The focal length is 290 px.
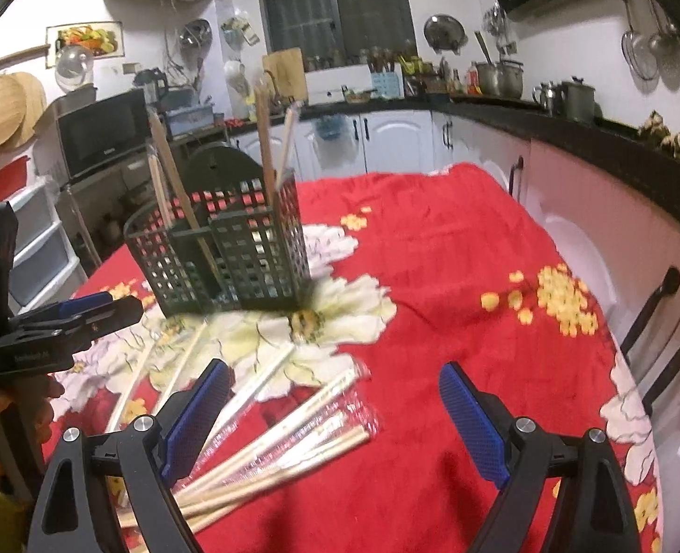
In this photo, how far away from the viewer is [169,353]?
23.3 cm

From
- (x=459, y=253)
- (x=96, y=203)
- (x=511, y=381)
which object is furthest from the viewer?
(x=96, y=203)

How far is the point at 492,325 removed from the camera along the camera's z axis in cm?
21.1

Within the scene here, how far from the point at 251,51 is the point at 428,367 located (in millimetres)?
2512

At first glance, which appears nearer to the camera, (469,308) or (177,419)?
(177,419)

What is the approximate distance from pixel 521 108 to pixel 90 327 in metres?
1.413

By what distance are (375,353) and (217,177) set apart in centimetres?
23.2

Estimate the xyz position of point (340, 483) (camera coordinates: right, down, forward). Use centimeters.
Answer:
(0.1, 11.8, 13.3)

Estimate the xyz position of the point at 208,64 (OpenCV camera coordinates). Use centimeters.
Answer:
(-94.9, -157.6, 152.3)

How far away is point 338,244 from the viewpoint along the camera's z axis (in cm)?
35.5

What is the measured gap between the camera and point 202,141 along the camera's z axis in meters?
1.605

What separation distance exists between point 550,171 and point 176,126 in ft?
5.275

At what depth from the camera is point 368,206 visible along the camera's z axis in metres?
0.435

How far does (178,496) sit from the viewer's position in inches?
4.75

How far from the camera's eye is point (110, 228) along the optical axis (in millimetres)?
1013

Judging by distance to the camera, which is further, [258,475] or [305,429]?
[305,429]

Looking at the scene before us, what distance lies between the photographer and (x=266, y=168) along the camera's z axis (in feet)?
0.652

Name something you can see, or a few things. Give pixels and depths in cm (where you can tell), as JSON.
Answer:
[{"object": "red floral cloth", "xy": [453, 261], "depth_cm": 28.6}, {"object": "microwave", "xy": [103, 129]}]
